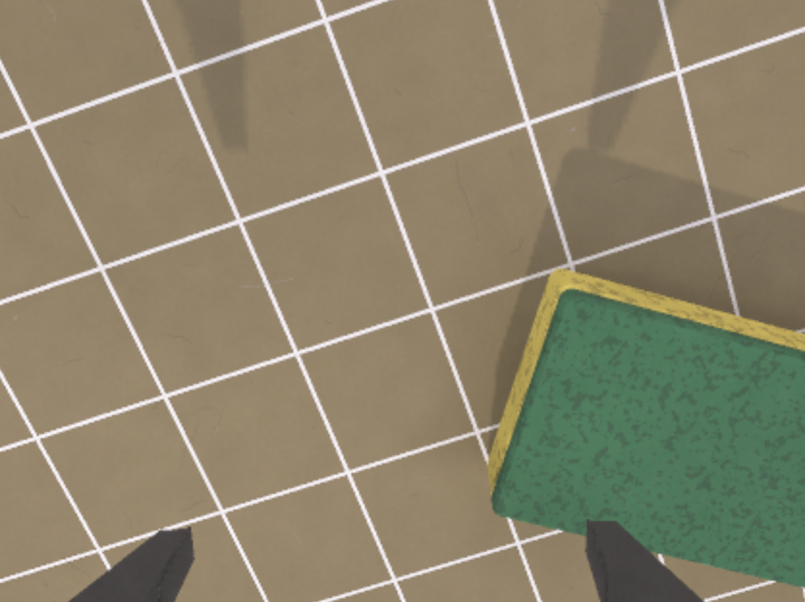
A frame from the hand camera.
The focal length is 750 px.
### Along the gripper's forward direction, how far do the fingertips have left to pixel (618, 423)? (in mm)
32 mm.

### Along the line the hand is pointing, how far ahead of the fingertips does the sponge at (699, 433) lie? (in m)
0.032 m.

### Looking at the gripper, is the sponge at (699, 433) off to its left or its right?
Right.

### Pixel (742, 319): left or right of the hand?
Right.

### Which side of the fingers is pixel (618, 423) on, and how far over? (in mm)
Right 55 mm.

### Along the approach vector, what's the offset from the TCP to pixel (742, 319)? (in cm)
5.1 cm.

